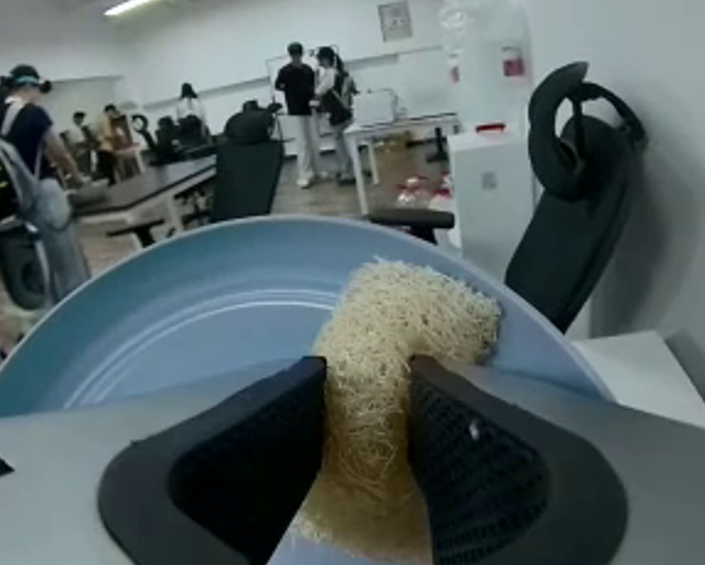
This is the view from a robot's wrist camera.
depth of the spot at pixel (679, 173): 39.5cm
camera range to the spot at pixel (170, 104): 535.3cm
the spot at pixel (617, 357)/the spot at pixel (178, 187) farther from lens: the spot at pixel (178, 187)
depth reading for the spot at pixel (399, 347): 11.7cm
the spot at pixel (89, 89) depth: 480.1cm
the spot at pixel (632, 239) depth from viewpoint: 57.7cm
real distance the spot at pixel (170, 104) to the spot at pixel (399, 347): 671.6cm
